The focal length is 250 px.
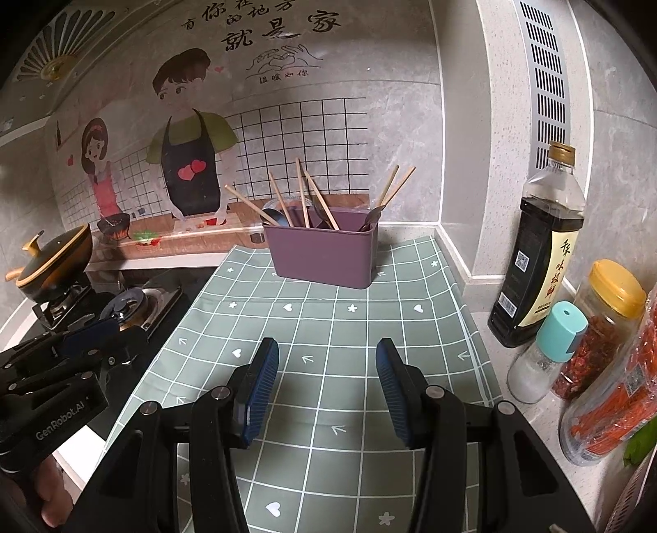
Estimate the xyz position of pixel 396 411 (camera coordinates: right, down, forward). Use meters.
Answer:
(0.024, 0.047, 0.078)

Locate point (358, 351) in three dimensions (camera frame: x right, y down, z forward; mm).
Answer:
(39, 91, 306)

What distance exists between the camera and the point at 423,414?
0.220 ft

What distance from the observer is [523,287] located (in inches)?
9.10

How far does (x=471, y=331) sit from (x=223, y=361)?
0.330 m

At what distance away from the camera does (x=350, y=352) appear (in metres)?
0.307

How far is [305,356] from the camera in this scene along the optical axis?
308 millimetres

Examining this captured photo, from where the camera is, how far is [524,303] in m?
0.232

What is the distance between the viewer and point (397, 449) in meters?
0.195

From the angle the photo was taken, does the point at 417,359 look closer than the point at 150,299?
Yes

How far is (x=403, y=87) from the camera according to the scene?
341 mm

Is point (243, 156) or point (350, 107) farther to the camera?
point (243, 156)

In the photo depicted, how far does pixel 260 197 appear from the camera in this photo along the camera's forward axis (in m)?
0.500

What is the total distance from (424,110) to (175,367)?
58.4 cm

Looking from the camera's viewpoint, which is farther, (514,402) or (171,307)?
(171,307)

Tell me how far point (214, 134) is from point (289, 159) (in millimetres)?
175

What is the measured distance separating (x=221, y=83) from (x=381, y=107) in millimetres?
320

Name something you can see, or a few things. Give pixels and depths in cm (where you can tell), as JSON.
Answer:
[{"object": "soy sauce bottle", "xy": [541, 250], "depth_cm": 19.5}, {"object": "dark lidded pot", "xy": [54, 256]}]
